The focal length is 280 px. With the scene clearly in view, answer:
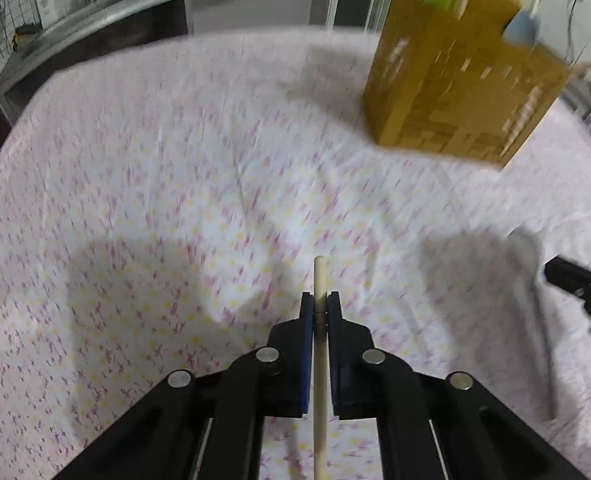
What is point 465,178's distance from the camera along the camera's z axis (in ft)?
0.708

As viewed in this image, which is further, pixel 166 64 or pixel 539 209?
pixel 166 64

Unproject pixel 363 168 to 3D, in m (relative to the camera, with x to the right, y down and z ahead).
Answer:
(0.052, -0.055, 0.208)

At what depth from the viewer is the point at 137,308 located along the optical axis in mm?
149

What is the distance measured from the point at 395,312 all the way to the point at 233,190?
0.133 meters

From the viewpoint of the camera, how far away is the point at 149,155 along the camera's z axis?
199 millimetres

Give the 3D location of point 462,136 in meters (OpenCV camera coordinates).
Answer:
(0.141, -0.088, 0.199)

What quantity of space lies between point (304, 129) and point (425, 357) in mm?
192

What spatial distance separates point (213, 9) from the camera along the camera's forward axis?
645mm

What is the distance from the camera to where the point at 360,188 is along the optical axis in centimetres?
20.0

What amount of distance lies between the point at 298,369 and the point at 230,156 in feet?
0.554

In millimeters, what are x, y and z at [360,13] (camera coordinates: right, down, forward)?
(279, -1060, 982)

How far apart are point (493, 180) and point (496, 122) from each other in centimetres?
6.4

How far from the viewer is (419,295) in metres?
0.167

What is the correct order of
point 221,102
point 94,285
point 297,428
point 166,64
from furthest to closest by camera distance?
point 166,64 → point 221,102 → point 94,285 → point 297,428

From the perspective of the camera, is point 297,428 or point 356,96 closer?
point 297,428

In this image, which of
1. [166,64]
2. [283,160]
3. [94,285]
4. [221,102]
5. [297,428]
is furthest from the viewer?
[166,64]

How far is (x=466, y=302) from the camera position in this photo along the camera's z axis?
0.166 meters

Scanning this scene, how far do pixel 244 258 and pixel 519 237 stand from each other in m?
0.230

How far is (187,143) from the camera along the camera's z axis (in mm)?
205

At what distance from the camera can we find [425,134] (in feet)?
0.660

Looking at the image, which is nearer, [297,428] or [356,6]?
[297,428]

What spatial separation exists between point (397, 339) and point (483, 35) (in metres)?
0.203
